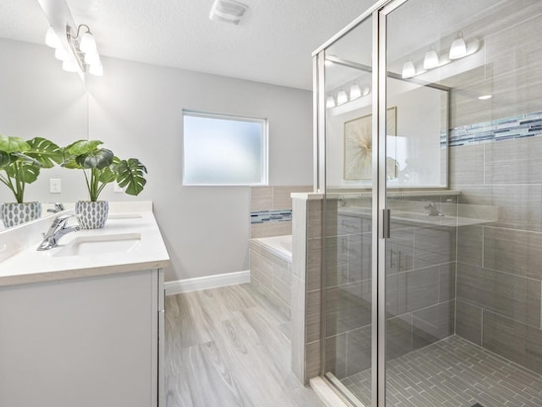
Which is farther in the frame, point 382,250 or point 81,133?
point 81,133

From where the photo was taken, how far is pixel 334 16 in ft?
6.33

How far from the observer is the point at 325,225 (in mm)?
1513

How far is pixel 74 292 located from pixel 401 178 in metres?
1.37

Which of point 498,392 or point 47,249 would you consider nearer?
point 47,249

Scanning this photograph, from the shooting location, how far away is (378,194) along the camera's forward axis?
124 centimetres

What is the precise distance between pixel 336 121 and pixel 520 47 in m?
0.88

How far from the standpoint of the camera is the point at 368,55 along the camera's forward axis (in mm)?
1279

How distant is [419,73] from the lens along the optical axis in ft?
4.56

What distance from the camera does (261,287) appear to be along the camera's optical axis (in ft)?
9.12

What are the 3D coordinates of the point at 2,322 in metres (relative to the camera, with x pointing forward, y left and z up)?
(0.71, 0.75, -0.33)

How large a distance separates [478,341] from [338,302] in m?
0.76

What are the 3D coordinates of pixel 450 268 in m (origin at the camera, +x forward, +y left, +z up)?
(1.54, -1.01, -0.37)

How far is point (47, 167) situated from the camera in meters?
1.41

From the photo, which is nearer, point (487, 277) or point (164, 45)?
point (487, 277)

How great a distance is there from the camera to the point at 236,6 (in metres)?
1.77

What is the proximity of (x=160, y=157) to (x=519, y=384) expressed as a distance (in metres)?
2.94

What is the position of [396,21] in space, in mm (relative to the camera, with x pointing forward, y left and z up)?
(1208, -558, 815)

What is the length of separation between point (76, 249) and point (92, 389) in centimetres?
72

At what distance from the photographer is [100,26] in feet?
6.43

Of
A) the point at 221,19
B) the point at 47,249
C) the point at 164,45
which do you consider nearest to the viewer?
the point at 47,249

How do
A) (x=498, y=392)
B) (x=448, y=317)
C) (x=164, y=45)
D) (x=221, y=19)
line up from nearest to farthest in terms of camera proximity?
(x=498, y=392), (x=448, y=317), (x=221, y=19), (x=164, y=45)

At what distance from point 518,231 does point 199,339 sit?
6.53 ft
